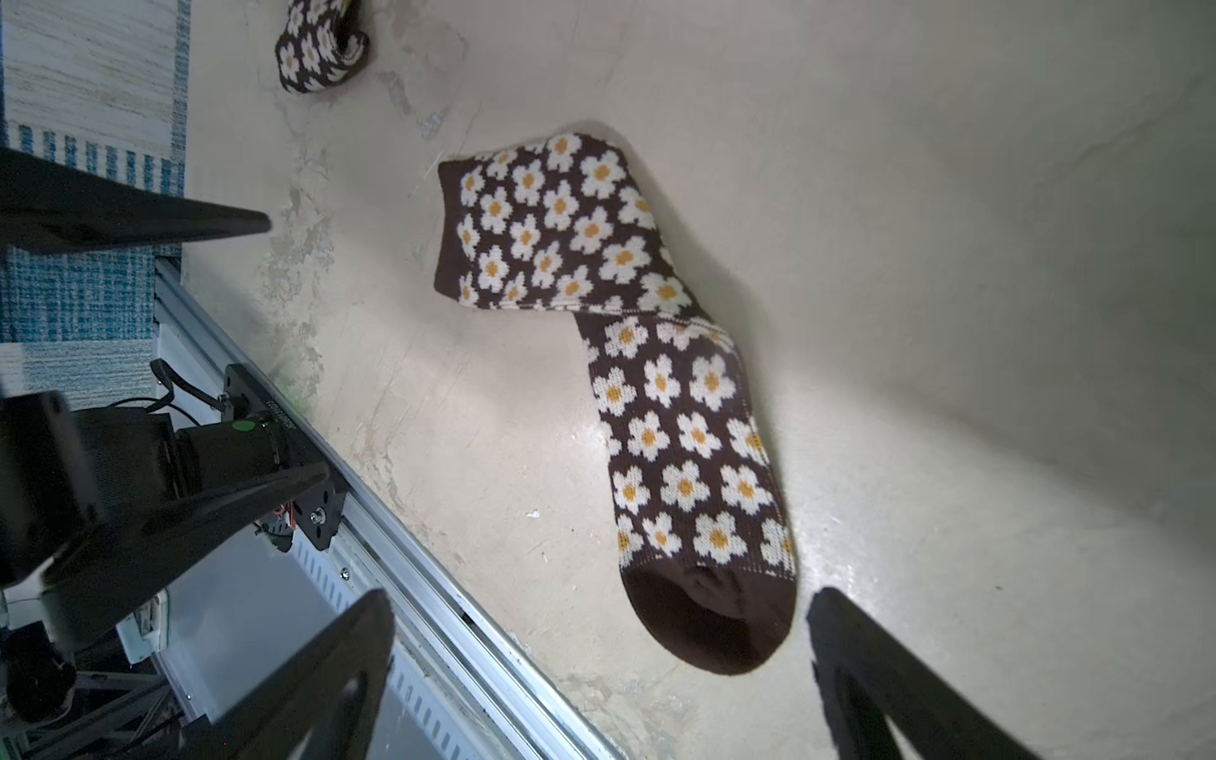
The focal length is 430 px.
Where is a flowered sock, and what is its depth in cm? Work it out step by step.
Position in the image: (551, 233)
Opposite edges: (489, 154), (778, 644)
Size in the image = √((778 − 489)² + (644 − 154)²) = 569 px
Physical size ≈ 26.1 cm
Distance = focal length × physical size / size in the image = 430 × 26.1 / 569 = 19.7 cm
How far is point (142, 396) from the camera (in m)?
0.56
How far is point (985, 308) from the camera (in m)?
0.14
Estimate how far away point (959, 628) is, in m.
0.15
